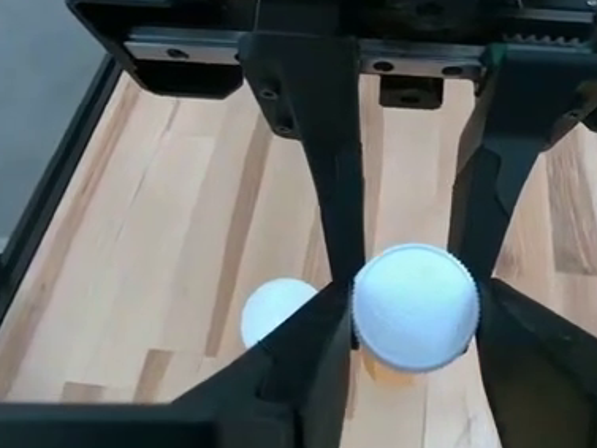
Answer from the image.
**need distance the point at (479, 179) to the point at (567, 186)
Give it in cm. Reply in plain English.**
Straight-line distance, the point at (479, 179) to the point at (567, 186): 30.4 cm.

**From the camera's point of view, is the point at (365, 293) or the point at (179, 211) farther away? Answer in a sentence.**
Comparing the point at (365, 293) and the point at (179, 211), the more distant object is the point at (179, 211).

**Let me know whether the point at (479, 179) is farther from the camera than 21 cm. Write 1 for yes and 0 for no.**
0

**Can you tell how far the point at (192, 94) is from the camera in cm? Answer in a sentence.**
The distance between the lens and the point at (192, 94) is 18.0 cm.

